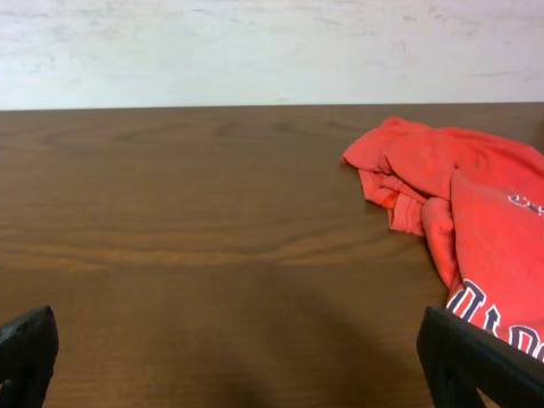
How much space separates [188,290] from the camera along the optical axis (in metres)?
0.29

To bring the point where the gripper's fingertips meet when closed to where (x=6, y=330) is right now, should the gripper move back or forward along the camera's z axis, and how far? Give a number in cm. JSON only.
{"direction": "back", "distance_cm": 2.4}

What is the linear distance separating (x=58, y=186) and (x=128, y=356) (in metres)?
0.24

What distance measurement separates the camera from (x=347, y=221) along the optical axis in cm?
37.6

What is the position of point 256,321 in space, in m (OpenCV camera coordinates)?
(-0.012, 0.088, 0.276)

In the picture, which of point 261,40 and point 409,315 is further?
point 261,40

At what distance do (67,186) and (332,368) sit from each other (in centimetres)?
33.5

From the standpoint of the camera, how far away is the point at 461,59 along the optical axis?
0.60m

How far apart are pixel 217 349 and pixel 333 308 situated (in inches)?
3.74

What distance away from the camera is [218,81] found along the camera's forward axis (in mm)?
568

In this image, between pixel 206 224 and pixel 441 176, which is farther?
pixel 441 176

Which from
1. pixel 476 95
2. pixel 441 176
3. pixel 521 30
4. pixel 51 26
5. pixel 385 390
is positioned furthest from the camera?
pixel 476 95

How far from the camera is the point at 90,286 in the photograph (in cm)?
28.9

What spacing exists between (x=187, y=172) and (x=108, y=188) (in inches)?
3.62

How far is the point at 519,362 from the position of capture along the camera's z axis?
73 millimetres

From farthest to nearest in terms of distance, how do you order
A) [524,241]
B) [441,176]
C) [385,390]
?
[441,176] → [524,241] → [385,390]

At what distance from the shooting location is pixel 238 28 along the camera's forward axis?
527 millimetres

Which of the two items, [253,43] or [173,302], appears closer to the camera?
[173,302]

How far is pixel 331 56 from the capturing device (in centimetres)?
56.8

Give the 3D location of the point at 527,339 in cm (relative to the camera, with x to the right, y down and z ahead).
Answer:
(17.5, 9.3, 27.0)

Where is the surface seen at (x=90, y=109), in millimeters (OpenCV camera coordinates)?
(-292, -152, 563)

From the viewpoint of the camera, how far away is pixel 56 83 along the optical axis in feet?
1.75

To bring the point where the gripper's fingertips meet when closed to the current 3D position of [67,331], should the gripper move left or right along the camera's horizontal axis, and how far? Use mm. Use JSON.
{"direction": "left", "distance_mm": 140}

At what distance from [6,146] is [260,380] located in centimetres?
45.3

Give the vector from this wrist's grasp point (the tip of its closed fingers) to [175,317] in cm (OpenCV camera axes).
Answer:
(-6.4, 5.2, 17.8)

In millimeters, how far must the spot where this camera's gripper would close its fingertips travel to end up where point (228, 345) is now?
178

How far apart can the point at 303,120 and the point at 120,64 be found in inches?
11.34
